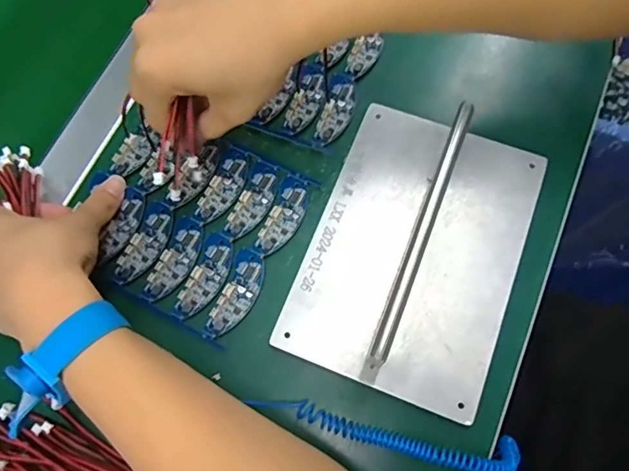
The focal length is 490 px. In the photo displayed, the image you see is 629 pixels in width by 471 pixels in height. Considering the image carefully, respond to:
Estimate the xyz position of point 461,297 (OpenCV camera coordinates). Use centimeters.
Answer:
(10.0, 4.3, 32.9)

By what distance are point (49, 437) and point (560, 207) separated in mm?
386

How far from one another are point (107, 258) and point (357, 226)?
0.599 feet

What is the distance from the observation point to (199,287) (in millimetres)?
344

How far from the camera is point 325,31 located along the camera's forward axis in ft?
0.881

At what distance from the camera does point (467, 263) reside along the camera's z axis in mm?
337

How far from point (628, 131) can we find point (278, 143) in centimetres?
41.7

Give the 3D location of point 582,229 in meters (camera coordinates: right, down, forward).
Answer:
(0.394, -0.009, 0.708)

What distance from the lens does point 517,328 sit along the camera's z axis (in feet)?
1.060

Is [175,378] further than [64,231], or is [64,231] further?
[64,231]

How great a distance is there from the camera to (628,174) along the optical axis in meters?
0.583

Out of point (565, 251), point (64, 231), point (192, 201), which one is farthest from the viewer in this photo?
point (565, 251)

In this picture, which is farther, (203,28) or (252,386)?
(252,386)

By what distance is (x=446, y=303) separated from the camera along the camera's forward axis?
32.9 centimetres

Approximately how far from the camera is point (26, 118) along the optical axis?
2.219 feet

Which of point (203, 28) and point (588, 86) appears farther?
point (588, 86)

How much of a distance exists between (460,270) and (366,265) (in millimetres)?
65

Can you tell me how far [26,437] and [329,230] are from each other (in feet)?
0.796

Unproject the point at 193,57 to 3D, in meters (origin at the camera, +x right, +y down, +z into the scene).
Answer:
(-0.067, -0.098, 0.268)

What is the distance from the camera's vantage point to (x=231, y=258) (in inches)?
13.83

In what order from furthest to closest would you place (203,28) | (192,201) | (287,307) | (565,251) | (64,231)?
1. (565,251)
2. (192,201)
3. (287,307)
4. (64,231)
5. (203,28)

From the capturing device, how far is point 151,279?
1.140 feet

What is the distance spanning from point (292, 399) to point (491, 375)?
0.437 feet
